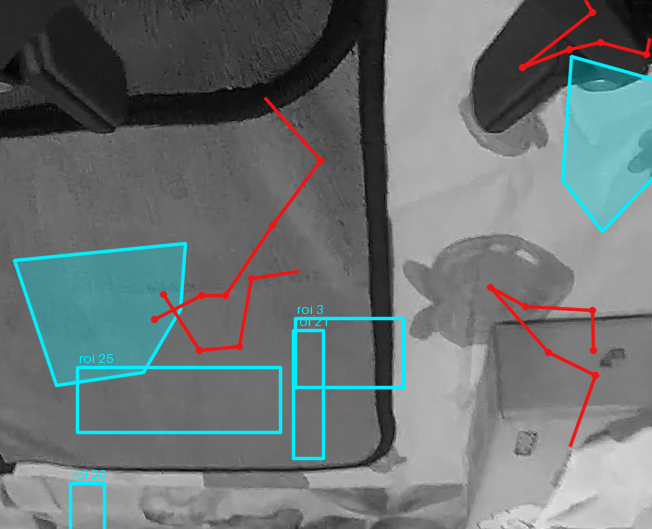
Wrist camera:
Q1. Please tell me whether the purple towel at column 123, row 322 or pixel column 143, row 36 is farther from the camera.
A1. purple towel at column 123, row 322

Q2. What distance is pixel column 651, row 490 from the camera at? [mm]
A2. 303

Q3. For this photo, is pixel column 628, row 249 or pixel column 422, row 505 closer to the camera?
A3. pixel column 628, row 249

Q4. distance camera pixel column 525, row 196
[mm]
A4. 261

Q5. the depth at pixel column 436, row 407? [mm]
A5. 381

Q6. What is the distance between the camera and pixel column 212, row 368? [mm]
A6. 347

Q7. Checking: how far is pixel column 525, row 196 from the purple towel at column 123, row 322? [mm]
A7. 198

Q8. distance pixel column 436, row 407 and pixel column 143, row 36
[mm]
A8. 272

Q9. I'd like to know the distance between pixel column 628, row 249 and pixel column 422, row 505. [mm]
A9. 326

